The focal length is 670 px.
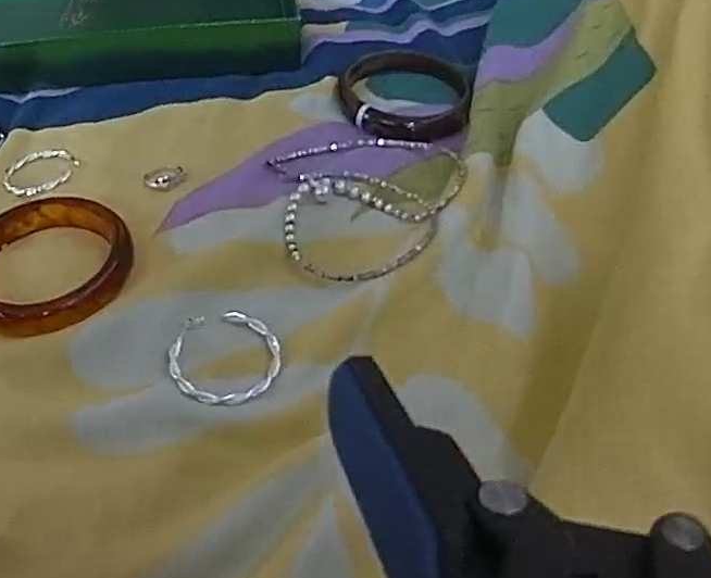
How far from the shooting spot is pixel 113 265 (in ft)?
0.821

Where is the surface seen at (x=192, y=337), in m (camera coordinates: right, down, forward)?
(-0.058, 0.018, 0.236)

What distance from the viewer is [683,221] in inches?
7.83

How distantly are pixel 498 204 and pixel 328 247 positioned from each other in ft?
0.242

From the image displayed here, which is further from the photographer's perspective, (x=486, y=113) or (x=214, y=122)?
(x=214, y=122)

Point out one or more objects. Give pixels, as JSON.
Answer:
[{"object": "twisted silver hoop", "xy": [226, 359]}, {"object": "rhinestone chains", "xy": [365, 223]}]

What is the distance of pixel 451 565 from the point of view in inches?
2.98

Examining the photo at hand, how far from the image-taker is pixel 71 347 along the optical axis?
0.755 ft

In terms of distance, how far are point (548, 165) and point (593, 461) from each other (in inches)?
5.46

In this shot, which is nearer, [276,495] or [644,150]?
[276,495]

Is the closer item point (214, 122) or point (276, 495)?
point (276, 495)

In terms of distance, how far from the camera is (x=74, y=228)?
27.3cm

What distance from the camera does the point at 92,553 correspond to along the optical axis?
0.181 m

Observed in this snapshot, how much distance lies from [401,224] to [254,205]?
0.210 ft

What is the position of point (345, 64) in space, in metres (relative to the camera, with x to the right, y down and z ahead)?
(-0.003, -0.126, 0.367)

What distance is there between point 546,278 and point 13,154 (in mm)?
270

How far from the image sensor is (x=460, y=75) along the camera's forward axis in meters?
0.352

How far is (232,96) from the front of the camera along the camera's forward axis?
0.350 metres
